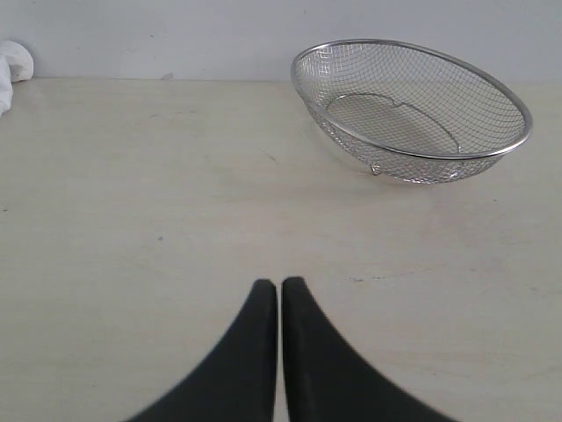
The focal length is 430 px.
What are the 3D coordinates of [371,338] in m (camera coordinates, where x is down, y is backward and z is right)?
(0.103, -0.308, 0.065)

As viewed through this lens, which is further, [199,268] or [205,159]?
[205,159]

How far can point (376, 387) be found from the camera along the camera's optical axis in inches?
2.68

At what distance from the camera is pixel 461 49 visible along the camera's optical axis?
0.613 metres

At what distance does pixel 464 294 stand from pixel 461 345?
47 millimetres

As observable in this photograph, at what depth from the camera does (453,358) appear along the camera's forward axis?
29.5 cm

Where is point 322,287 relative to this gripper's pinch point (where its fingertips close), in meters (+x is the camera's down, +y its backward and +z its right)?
(0.041, -0.224, 0.033)

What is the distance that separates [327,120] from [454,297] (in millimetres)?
201

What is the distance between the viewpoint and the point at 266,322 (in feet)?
0.298

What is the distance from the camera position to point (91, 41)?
25.42 inches

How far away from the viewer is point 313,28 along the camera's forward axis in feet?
1.993

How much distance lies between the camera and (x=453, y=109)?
21.45 inches

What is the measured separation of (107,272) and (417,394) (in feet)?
0.825

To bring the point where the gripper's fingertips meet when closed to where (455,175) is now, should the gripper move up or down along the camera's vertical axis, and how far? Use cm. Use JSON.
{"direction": "up", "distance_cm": 5.0}

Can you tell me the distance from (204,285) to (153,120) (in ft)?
0.975

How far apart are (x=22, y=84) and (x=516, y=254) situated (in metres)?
0.702

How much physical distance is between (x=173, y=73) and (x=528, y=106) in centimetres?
50.7

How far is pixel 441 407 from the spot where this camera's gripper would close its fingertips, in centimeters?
20.3

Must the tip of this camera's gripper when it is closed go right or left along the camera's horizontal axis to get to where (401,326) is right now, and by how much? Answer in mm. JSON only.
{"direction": "right", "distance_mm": 87}

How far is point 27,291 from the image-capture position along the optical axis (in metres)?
0.346

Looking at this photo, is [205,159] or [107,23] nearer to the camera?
[205,159]

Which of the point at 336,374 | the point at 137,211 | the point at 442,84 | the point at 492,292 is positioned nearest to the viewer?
the point at 336,374

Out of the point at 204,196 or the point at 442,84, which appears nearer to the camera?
the point at 204,196

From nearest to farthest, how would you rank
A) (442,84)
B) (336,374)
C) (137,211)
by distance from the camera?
1. (336,374)
2. (137,211)
3. (442,84)

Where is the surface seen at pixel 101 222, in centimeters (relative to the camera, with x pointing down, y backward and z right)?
(2.8, -41.0, -16.8)

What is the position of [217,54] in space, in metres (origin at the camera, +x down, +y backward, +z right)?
(-0.204, -0.643, -0.092)

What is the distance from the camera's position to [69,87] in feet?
2.163
